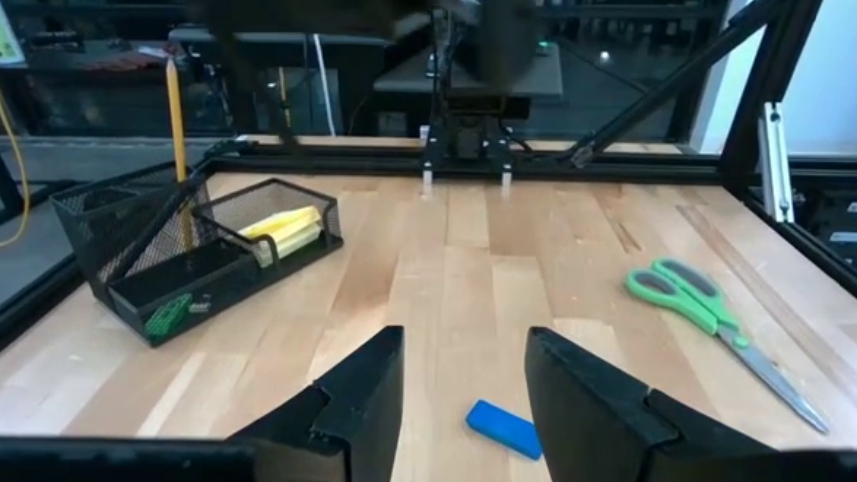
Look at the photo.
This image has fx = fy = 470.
(1) If we only count the gripper's forward direction, how far is the small green eraser located at x=168, y=311 from the fingertips?
Solution: Looking down the gripper's axis, the fingertips are behind the small green eraser located at x=168, y=311 by 236mm.
(2) Is the small green eraser located at x=168, y=311 leftwards compared to the claw? Reply YES or NO.
Solution: YES
